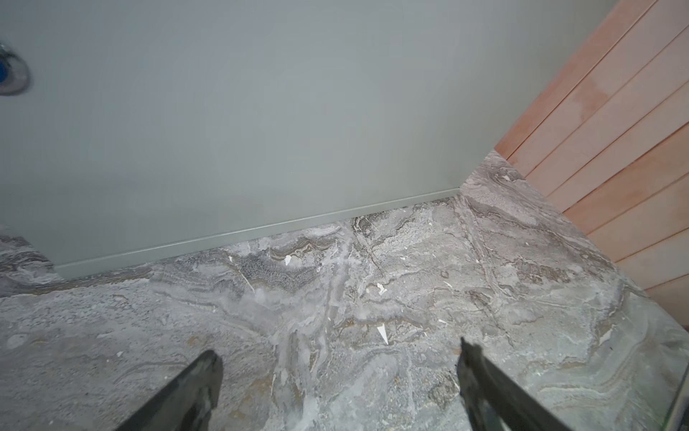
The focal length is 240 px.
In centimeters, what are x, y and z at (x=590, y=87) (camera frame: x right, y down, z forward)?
(55.8, -27.8, 53.3)

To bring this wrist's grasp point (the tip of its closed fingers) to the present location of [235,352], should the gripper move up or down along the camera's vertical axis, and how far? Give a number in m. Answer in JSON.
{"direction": "down", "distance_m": 0.059}

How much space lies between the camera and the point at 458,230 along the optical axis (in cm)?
40.4

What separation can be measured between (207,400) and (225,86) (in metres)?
0.158

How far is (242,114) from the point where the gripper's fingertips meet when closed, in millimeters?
161

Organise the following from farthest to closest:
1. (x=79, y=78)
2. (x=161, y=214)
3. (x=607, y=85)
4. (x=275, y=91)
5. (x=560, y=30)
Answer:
(x=607, y=85) → (x=560, y=30) → (x=161, y=214) → (x=275, y=91) → (x=79, y=78)

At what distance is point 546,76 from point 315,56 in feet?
1.008

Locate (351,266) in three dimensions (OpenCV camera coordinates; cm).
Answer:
(1.8, 5.2, 30.4)

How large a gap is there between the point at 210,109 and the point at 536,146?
0.768 metres

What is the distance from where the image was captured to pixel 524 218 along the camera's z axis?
1.582ft

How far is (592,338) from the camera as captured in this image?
0.347 meters

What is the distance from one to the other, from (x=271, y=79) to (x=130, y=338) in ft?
0.743

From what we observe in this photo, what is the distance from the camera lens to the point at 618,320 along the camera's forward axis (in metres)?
0.385

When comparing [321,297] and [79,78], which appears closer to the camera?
[79,78]

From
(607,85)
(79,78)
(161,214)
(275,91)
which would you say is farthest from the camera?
(607,85)

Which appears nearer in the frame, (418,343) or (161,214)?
(161,214)

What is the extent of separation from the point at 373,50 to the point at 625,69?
0.660m

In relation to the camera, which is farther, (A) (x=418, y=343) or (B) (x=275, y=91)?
(A) (x=418, y=343)

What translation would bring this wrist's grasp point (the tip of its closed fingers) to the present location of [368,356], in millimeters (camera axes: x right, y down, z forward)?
(32, 77, 153)

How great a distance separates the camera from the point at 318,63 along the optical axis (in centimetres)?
16.9

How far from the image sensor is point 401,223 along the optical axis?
374mm

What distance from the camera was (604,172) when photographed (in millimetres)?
532

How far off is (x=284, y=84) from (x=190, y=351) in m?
0.218

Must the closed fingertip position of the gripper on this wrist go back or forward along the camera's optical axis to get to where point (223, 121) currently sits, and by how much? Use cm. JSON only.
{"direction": "forward", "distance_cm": 7.6}

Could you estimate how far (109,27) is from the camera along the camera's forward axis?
0.376 ft

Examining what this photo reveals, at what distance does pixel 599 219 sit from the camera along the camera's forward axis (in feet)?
1.800

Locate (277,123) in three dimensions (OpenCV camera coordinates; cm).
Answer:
(-4.7, -7.2, 18.9)
